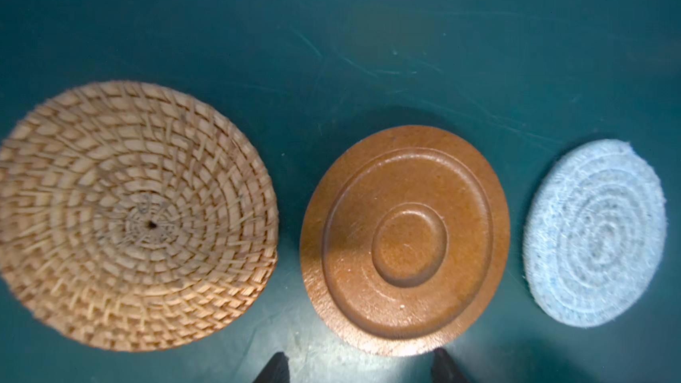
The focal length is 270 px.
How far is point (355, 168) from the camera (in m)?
0.124
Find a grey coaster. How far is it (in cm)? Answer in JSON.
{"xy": [597, 224], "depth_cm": 16.2}
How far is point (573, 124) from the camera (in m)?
0.155
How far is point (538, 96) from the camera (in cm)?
14.7
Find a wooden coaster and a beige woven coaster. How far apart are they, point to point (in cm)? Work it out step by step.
Wooden coaster: at (405, 239), depth ≈ 13.7 cm
Beige woven coaster: at (133, 212), depth ≈ 11.2 cm
Offset across the image ≈ 11.9 cm
Depth offset = 13.7 - 11.2 = 2.5 cm
Distance = √(offset across the image² + depth offset²) = √(11.9² + 2.5²) = 12.2 cm
